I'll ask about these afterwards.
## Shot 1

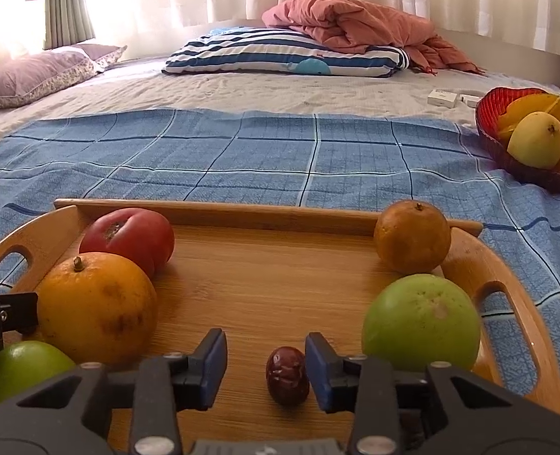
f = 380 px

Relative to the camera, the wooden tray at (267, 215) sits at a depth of 11.5in.
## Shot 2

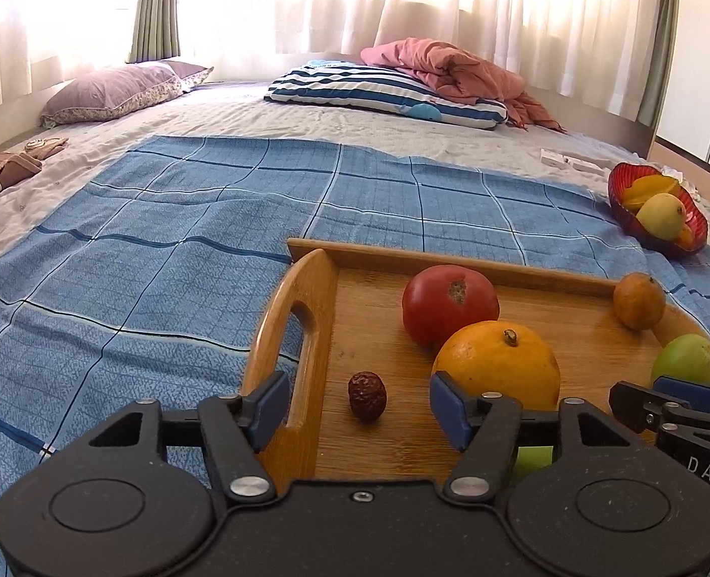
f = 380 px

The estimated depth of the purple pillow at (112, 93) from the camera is 32.7in.
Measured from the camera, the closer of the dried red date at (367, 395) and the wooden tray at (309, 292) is the dried red date.
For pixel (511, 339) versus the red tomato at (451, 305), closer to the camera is pixel (511, 339).
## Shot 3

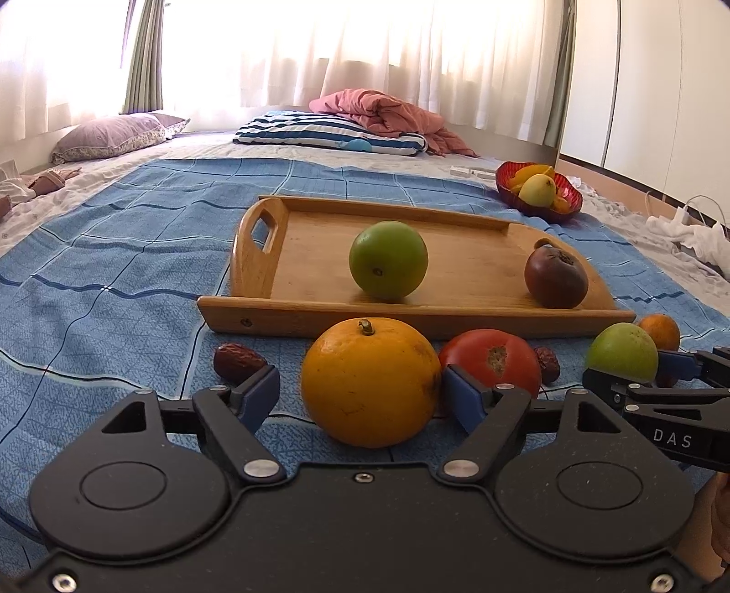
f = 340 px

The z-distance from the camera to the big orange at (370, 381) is 4.9in.
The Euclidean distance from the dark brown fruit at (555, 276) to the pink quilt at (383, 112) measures 41.6in.
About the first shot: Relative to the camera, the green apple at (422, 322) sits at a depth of 5.9in.
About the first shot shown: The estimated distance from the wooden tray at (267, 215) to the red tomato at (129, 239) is 4.3in.
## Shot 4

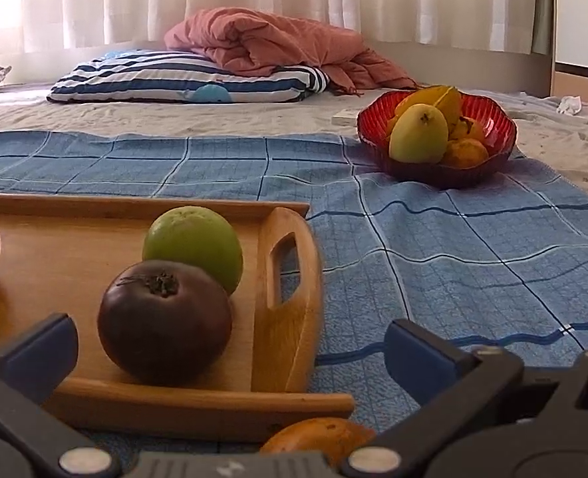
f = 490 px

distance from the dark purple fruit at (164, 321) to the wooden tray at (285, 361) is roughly 2.3in
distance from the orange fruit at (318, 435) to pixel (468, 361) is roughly 2.7in
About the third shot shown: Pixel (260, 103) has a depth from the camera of 57.6in.
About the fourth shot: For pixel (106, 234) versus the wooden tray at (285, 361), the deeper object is pixel (106, 234).
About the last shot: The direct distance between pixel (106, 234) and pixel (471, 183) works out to 16.5in.
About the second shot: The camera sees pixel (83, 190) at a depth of 14.3in.
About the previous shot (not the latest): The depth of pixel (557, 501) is 1.8in.
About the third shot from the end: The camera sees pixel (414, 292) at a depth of 8.7in.
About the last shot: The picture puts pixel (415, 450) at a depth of 2.5in.
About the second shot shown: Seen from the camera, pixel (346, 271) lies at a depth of 11.4in.
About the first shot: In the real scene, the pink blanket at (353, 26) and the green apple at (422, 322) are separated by 38.7in, point to point.
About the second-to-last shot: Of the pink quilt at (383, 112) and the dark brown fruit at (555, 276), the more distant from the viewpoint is the pink quilt.
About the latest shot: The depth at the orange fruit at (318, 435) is 5.7in.
